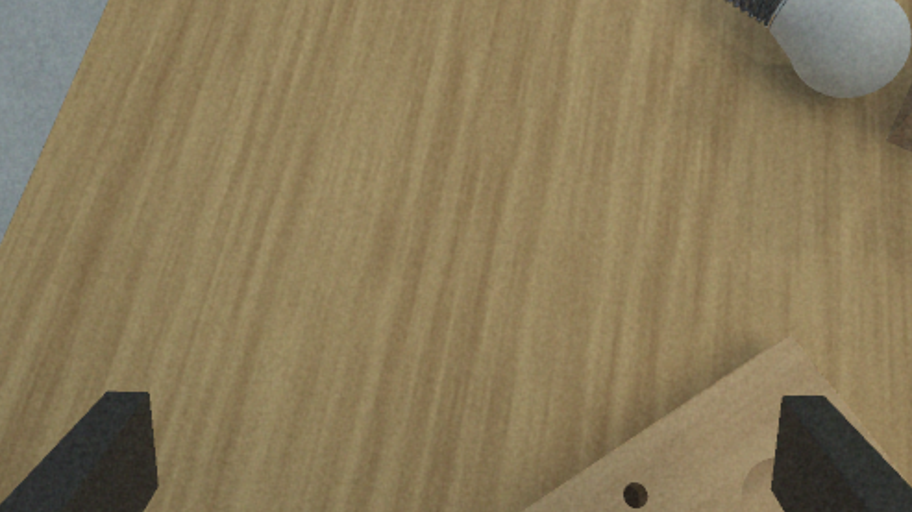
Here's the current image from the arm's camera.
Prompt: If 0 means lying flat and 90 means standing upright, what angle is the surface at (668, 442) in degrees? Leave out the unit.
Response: 0

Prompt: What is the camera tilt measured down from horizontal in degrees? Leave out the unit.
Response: 71

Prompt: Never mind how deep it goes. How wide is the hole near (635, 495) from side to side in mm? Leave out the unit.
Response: 5

